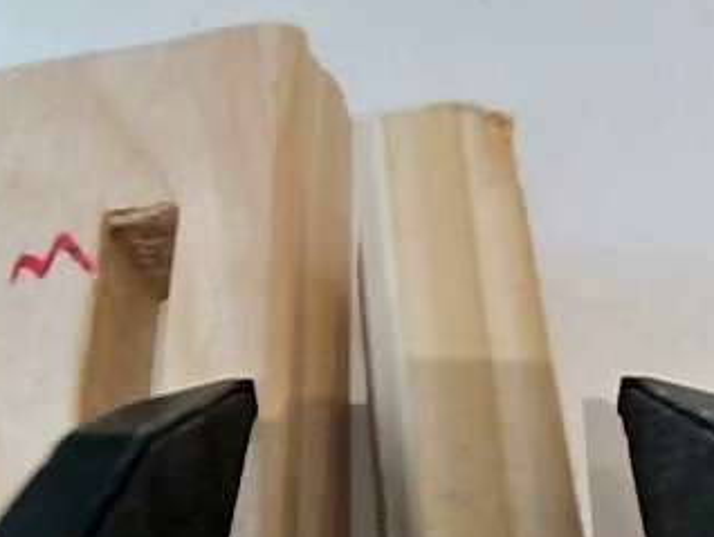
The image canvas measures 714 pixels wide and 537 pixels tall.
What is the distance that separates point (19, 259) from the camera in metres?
0.116

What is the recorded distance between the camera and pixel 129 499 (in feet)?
0.216

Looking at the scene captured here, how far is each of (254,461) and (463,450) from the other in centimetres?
2.8

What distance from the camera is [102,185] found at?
11.8 cm

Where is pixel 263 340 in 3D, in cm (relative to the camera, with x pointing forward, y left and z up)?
(10.0, 1.3, -1.1)

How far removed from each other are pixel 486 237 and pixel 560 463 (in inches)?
1.34

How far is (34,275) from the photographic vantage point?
114 millimetres

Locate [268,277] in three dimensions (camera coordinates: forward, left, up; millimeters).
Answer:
(104, 13, -2)

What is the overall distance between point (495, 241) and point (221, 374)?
43 millimetres

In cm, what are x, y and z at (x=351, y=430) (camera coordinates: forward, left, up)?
(11.8, 0.1, -2.8)

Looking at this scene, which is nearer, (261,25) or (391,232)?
(391,232)

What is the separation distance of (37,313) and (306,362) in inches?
1.69

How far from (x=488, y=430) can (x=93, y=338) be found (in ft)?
0.201

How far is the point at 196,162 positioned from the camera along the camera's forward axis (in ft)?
0.378

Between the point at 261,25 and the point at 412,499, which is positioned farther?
the point at 261,25

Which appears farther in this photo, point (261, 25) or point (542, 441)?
point (261, 25)

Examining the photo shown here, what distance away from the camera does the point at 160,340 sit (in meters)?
0.110

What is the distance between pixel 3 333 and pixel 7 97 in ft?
0.150

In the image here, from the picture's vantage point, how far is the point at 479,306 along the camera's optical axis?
0.094 metres

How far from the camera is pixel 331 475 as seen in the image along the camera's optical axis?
105 millimetres

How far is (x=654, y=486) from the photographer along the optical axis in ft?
0.285
